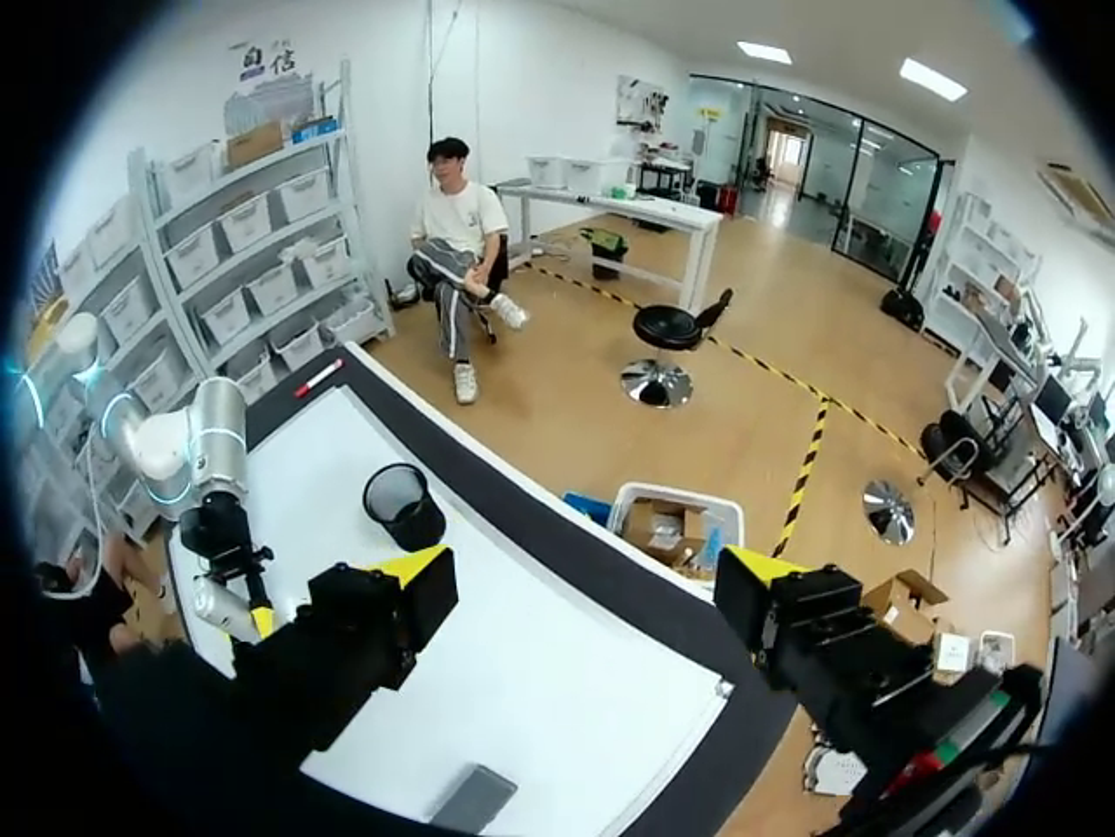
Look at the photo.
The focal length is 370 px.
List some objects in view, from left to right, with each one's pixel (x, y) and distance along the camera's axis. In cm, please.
- white plastic bin: [297, 340], 158.7 cm
- white plastic bin: [307, 194], 118.9 cm
- white plastic bin: [330, 262], 150.9 cm
- white plastic bin: [544, 171], 197.0 cm
- black office chair: [655, 382], 184.5 cm
- cardboard box: [671, 534], 99.6 cm
- white table: [701, 224], 168.4 cm

